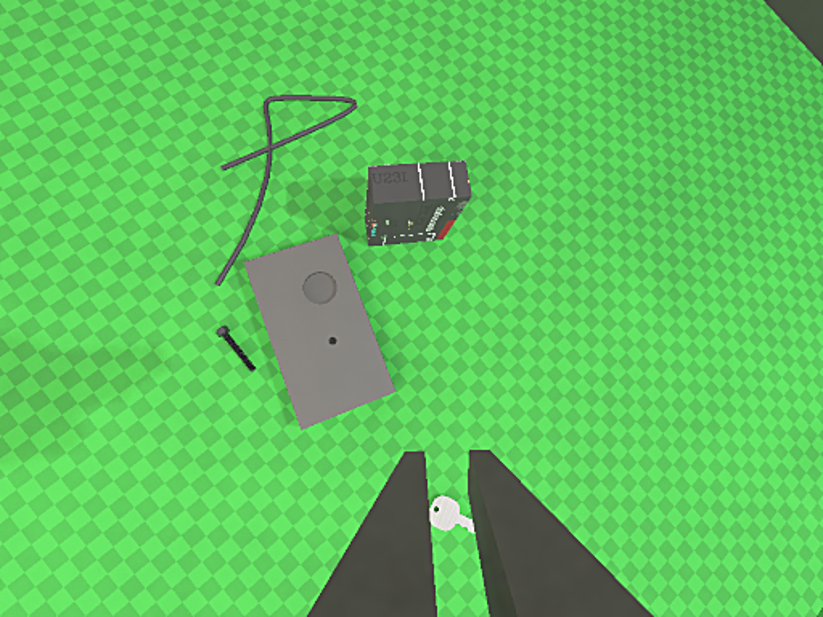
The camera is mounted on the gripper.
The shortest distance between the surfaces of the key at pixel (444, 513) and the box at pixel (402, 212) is 8 inches.
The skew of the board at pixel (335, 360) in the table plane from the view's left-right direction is 69 deg.
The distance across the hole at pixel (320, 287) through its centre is 1 inch.
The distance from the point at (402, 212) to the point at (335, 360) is 4 inches.
